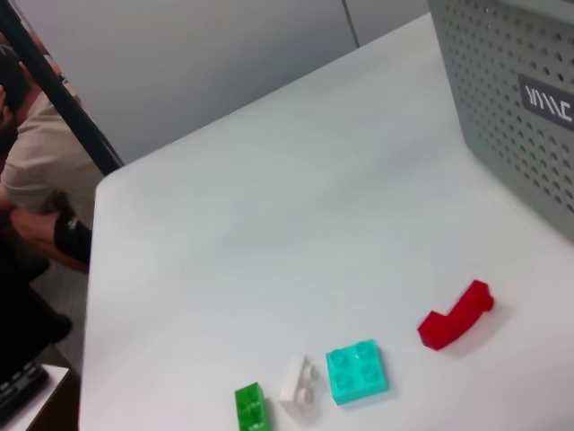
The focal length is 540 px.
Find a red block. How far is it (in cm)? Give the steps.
Position in the image: (456, 315)
Edges: (422, 341), (489, 292)
Span in the image = sqrt((489 - 422)^2 + (341 - 292)^2) = 83 px
Actual span: about 4.9 cm
Depth = focal length * actual span / span in the image = 540 * 4.9 / 83 = 31.9 cm
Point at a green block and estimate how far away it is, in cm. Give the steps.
Position in the image: (252, 408)
Edges: (237, 409), (266, 406)
Span in the image = sqrt((266 - 237)^2 + (409 - 406)^2) = 29 px
Actual span: about 1.8 cm
Depth = focal length * actual span / span in the image = 540 * 1.8 / 29 = 33.5 cm
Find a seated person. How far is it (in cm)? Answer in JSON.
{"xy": [37, 170], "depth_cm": 130.8}
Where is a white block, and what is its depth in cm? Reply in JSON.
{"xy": [298, 378], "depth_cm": 32.3}
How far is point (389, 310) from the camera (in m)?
0.358
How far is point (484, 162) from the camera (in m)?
0.413
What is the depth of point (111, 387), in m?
0.404
